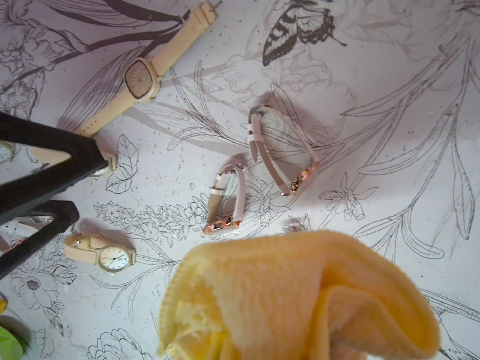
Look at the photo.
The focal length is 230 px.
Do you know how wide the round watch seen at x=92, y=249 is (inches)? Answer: I'd put it at 1.3 in.
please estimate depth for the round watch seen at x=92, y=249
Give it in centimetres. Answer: The camera is 25.4 cm from the round watch seen at x=92, y=249.
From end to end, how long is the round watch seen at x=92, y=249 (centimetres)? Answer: Probably 8.1 cm.
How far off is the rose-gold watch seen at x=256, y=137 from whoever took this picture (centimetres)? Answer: 19.3 cm from the camera.
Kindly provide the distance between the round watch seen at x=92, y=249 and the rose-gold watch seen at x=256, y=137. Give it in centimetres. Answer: Estimated: 21.9 cm.
